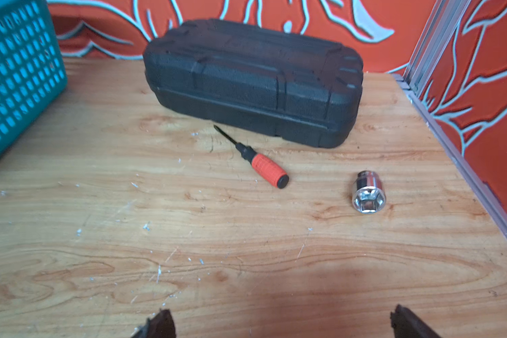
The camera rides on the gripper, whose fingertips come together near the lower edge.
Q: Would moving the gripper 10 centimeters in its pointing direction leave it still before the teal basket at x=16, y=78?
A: yes
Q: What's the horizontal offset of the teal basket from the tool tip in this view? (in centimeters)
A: 26.9 centimeters to the left
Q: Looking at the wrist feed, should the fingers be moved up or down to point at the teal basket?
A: up
